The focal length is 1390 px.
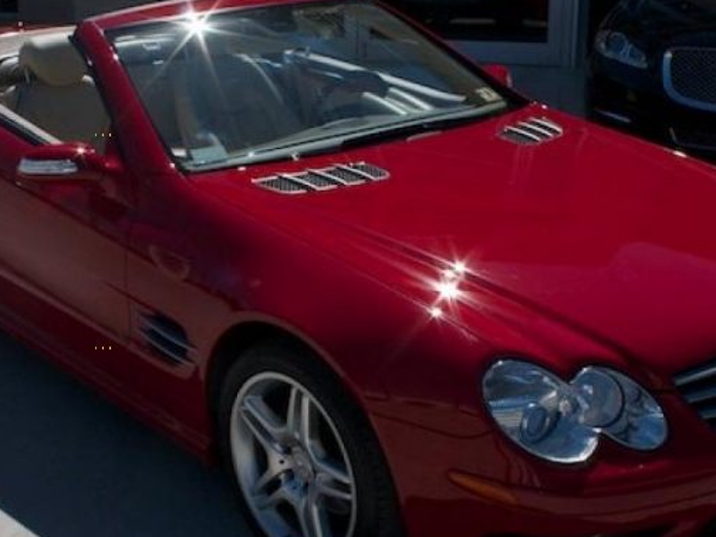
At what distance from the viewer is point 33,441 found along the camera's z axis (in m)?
4.47

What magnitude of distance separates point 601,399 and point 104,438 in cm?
195

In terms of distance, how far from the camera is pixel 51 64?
4.92 metres

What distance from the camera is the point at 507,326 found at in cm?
317

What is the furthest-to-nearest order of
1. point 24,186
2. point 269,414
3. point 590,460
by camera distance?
point 24,186 > point 269,414 > point 590,460

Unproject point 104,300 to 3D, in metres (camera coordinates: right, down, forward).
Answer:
(-0.75, 0.09, 4.13)

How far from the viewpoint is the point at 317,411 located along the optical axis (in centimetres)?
344

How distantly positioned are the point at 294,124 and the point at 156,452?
1.11 metres

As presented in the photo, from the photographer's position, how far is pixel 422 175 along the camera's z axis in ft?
13.2

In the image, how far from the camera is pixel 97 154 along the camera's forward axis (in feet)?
13.6

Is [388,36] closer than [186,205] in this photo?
No

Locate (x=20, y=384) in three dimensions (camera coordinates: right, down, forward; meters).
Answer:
(-1.19, 0.41, 4.92)

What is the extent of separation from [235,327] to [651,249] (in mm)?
1093

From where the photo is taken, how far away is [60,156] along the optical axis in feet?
13.6

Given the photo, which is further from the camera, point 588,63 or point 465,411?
point 588,63

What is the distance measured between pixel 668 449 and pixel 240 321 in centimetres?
112

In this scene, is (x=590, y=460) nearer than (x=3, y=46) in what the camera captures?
Yes

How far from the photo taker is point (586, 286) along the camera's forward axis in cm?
336

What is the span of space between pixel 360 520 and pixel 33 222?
1.69 meters

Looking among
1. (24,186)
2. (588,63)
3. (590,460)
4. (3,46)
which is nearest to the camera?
(590,460)

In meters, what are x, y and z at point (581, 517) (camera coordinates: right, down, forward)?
(0.49, 0.54, 3.02)

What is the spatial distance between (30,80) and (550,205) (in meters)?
2.22

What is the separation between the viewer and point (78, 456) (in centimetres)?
435
